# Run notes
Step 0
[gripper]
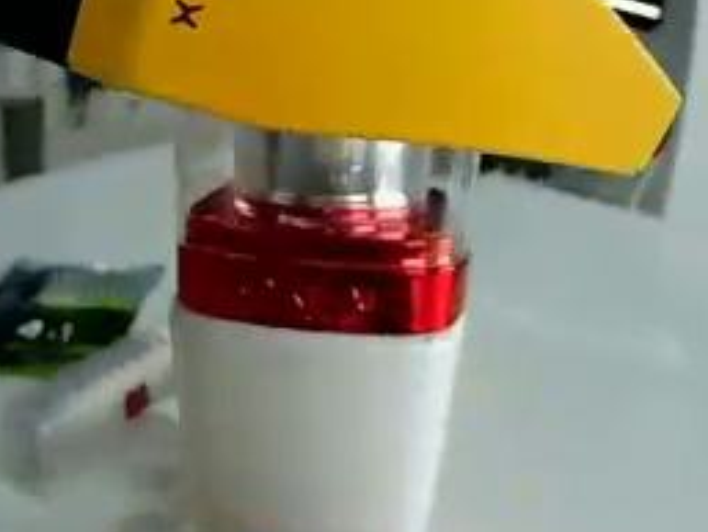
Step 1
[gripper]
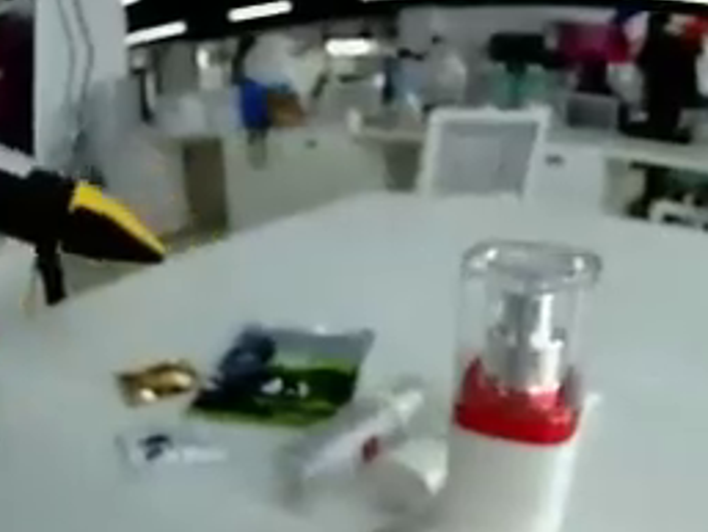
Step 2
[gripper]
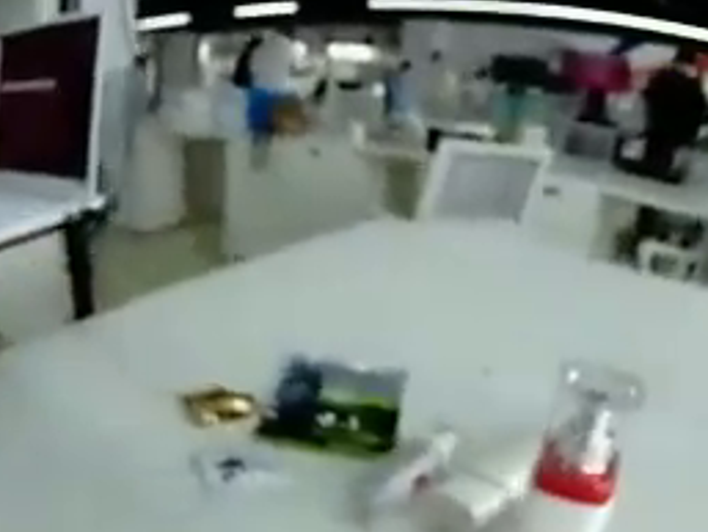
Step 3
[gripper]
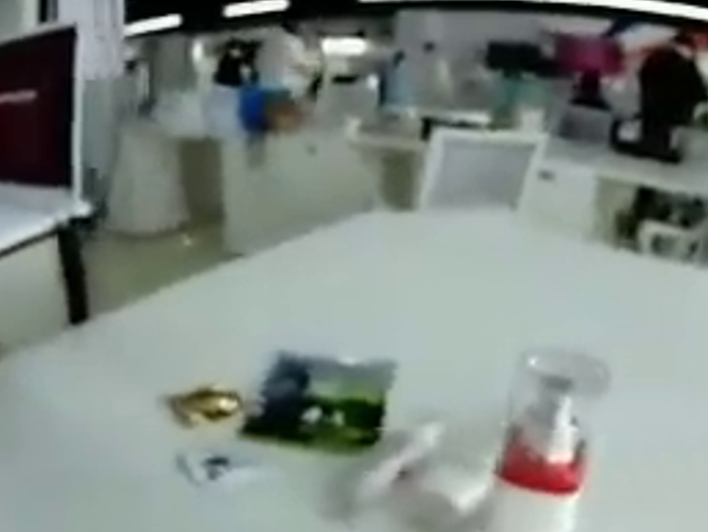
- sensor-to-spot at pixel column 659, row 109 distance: 3.837 meters
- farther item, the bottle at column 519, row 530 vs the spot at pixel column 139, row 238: the spot at pixel column 139, row 238
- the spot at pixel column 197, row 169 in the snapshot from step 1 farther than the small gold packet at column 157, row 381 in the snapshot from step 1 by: 3.194 meters
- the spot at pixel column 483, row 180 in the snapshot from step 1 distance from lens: 1.892 meters
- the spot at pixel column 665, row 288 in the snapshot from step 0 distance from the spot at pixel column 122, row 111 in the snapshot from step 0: 2.522 meters
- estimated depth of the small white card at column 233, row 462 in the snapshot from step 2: 0.416 meters
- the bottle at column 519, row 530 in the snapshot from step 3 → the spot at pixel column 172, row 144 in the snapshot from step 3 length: 3.762 meters
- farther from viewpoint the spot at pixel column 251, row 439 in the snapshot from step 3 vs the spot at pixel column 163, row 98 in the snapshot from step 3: the spot at pixel column 163, row 98 in the snapshot from step 3
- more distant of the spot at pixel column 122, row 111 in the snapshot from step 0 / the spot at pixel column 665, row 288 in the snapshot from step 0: the spot at pixel column 122, row 111 in the snapshot from step 0
